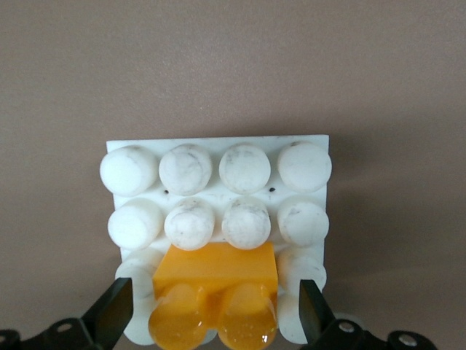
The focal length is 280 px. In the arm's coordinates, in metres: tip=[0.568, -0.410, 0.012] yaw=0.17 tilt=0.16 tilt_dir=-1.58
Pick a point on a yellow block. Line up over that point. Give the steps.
Yellow block: at (215, 296)
Spot straight below the gripper: (217, 285)
Gap right in the image ≈ 0.002 m
Gap up in the image ≈ 0.010 m, ignoring height (the point only appears below the landing spot because of the viewpoint)
Image right, in the arm's axes = (cos(yaw), sin(yaw)) = (cos(0.17), sin(0.17)) = (0.986, 0.169)
Image up, in the arm's axes = (-sin(yaw), cos(yaw)) = (-0.169, 0.986)
Move = gap right × image right + gap up × image up = 0.002 × (0.986, 0.169) + 0.010 × (-0.169, 0.986) = (0.000, 0.010) m
Goal = tip + move = (0.568, -0.410) + (0.000, 0.010) = (0.568, -0.400) m
Length of the move = √(0.000² + 0.010²) = 0.010 m
Lined up already (within 0.02 m)? 0.010 < 0.02, so yes
